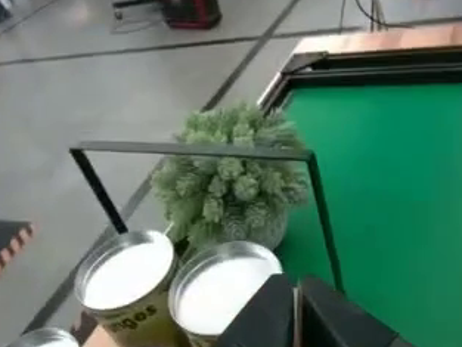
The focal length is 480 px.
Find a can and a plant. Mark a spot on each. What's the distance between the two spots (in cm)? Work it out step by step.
Can: pixel (219, 281), depth ≈ 27.3 cm
Plant: pixel (228, 197), depth ≈ 41.0 cm
Offset in the image plane ≈ 5.2 cm
Depth offset = 41.0 - 27.3 = 13.7 cm
Straight-line distance = sqrt(offset in the image plane^2 + depth offset^2) = sqrt(5.2^2 + 13.7^2) = 14.7 cm
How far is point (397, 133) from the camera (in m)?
0.58
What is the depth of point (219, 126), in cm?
42.6
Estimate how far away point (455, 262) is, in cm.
41.8
